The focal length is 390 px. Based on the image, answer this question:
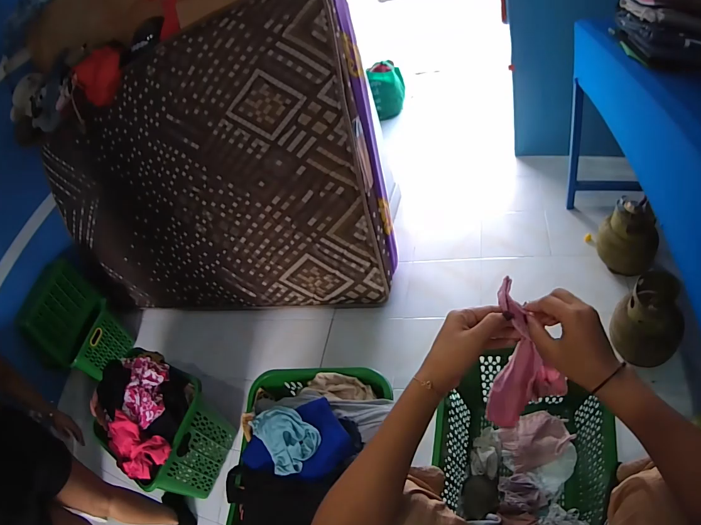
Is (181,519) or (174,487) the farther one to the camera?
(181,519)

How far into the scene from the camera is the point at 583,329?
1.056 ft

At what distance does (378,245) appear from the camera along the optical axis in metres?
1.334

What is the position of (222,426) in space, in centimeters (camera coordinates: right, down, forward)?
(-51.4, 58.8, 131.7)

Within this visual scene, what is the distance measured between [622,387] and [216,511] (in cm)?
138.0

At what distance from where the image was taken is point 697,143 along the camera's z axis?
0.400 m

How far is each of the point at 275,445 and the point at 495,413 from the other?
1.775ft

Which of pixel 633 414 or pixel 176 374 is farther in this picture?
pixel 176 374

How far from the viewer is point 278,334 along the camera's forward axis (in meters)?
1.606

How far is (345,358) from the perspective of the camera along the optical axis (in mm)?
1391

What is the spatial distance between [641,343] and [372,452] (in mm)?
962

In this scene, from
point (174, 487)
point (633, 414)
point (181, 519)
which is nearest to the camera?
point (633, 414)

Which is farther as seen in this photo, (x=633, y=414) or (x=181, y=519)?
(x=181, y=519)

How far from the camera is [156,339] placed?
189.7 cm

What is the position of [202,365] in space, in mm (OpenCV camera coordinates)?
(-695, 441, 1636)

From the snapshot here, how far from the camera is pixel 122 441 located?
0.978 meters

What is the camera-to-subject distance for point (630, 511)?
10.87 inches

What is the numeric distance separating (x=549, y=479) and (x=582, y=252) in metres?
0.924

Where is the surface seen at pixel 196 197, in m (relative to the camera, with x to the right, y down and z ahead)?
(-0.619, -0.254, 1.432)

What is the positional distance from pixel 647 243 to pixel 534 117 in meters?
0.821

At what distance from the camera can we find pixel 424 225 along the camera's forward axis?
1.770 metres

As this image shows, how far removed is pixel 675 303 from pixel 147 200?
6.644ft

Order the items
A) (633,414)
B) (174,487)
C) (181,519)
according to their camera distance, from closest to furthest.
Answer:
1. (633,414)
2. (174,487)
3. (181,519)
